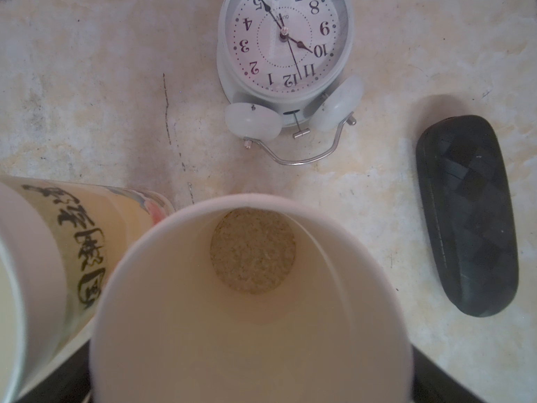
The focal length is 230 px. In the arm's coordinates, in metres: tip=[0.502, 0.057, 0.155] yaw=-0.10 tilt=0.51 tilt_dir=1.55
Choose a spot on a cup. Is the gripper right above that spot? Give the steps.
Cup: pixel (15, 246)
Where the gripper would land: (248, 267)
Error right in the picture ≈ -0.066 m
Error up in the picture ≈ 0.034 m
Picture right, in the arm's axes = (cos(yaw), sin(yaw)) = (cos(-0.10), sin(-0.10)) = (0.995, -0.100)
Picture up, in the arm's axes = (-sin(yaw), cos(yaw)) = (0.100, 0.995)
Move = error right × picture right + error up × picture up = -0.066 × (0.995, -0.100) + 0.034 × (0.100, 0.995) = (-0.062, 0.040) m
New position = tip + move = (0.502, 0.057) + (-0.062, 0.040) = (0.440, 0.097) m
Length of the move = √((-0.062)² + 0.040²) = 0.074 m
Lined up (within 0.02 m)? 0.074 ≥ 0.02, so no
